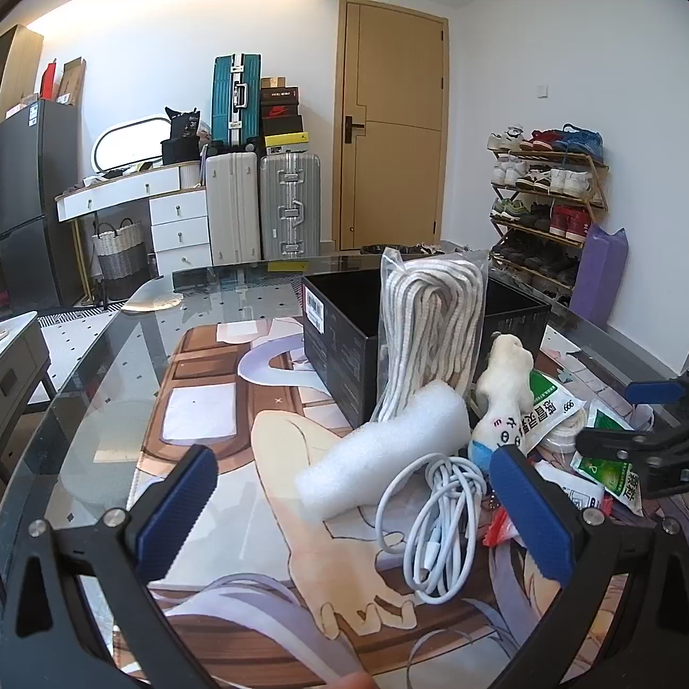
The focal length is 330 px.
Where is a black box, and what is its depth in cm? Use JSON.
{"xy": [272, 125], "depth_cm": 152.6}
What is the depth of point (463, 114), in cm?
191.5
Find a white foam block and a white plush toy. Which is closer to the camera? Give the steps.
White foam block: at (352, 477), depth ~ 14.1 cm
White plush toy: at (505, 381), depth ~ 17.2 cm
Compare the depths: 14.1 < 17.2
Closer to the camera: white foam block
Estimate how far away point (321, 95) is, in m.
1.761
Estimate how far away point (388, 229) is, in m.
2.486
